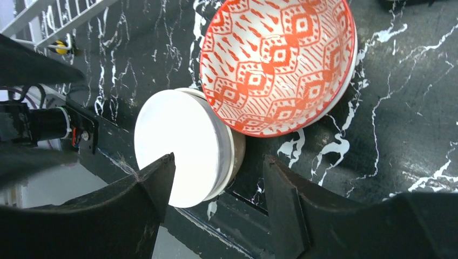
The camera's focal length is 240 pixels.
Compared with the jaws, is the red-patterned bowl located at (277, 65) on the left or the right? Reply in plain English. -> For the red-patterned bowl located at (277, 65), it's right.
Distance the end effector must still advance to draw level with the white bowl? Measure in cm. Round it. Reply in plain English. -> About 4 cm, forward only.
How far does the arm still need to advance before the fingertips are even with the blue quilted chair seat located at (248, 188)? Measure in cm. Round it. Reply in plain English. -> I can't find the blue quilted chair seat in this picture.
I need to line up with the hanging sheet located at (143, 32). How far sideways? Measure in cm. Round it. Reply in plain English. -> The camera can't see the hanging sheet from here.
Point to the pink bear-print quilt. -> The camera can't see the pink bear-print quilt from here.
